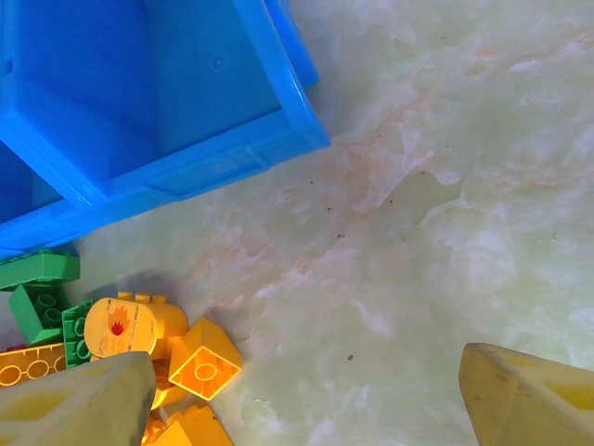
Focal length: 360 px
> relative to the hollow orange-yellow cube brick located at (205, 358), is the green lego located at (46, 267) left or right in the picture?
Left.
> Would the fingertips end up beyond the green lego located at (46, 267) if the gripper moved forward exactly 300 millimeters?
Yes.
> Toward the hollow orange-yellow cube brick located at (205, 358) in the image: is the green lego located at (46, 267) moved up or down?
Down.
